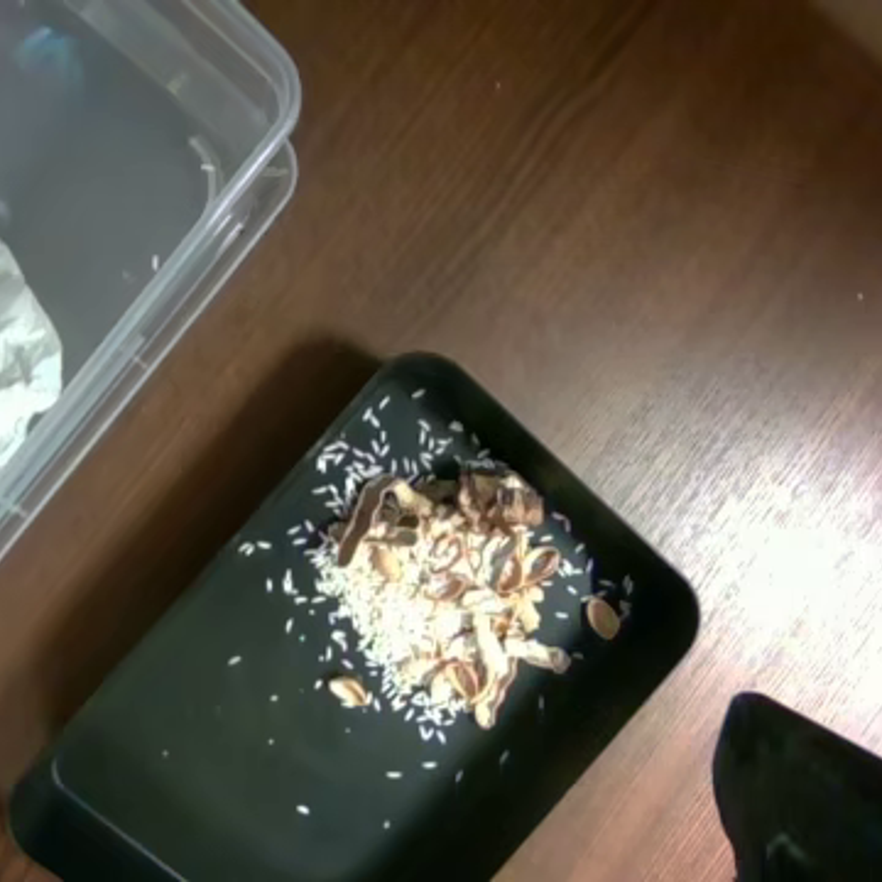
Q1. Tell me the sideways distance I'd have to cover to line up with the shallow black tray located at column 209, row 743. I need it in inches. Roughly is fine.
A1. Left 2 inches

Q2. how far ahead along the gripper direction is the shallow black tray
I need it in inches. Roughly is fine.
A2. About 8 inches

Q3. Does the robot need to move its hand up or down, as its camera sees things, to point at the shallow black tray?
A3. Down

